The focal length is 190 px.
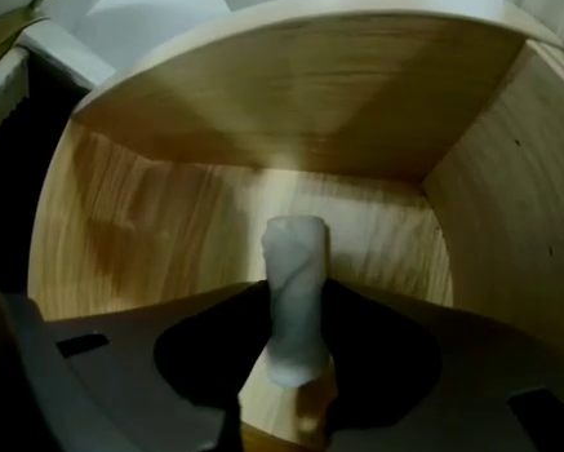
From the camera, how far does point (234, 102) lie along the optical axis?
0.066 metres

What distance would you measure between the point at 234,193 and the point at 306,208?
0.195 ft

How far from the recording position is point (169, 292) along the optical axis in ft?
0.539

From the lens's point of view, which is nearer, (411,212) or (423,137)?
(423,137)

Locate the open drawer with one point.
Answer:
[503,209]

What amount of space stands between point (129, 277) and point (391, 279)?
0.781 ft

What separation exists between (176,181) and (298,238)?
5.55 inches

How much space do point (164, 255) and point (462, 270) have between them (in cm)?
21.6

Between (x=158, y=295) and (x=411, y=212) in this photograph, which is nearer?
(x=411, y=212)

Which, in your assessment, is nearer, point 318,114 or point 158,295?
point 318,114

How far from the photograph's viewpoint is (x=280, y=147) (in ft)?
0.324

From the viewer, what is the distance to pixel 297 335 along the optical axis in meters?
0.109

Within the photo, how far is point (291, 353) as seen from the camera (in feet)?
0.364

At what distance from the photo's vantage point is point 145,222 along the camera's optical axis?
18.1 cm

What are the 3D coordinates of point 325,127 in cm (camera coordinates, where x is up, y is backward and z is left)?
(3.9, -7.0, -1.7)

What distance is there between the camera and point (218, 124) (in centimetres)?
8.7

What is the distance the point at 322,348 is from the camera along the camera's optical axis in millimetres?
109

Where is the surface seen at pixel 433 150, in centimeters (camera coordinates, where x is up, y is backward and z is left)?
(2.9, -6.3, -6.3)
